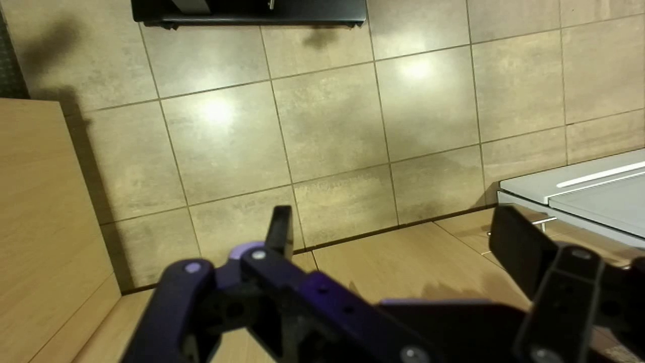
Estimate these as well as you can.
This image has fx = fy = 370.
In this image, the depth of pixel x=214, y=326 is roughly 4.4in.
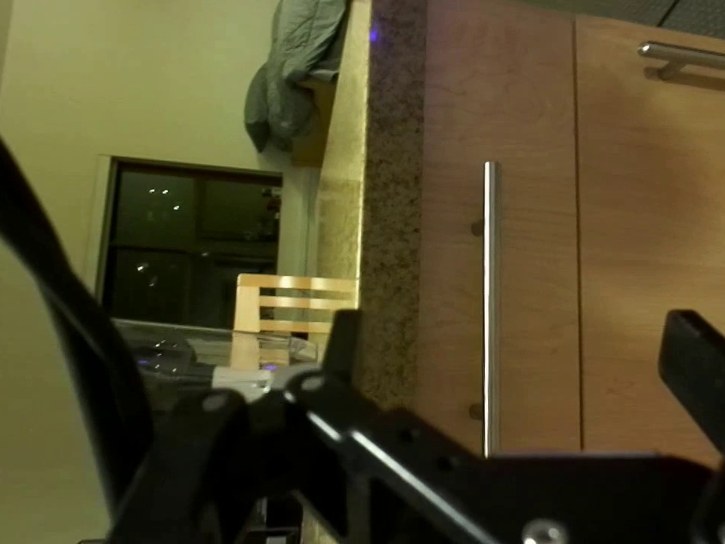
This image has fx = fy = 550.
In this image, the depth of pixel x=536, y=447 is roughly 14.8in.
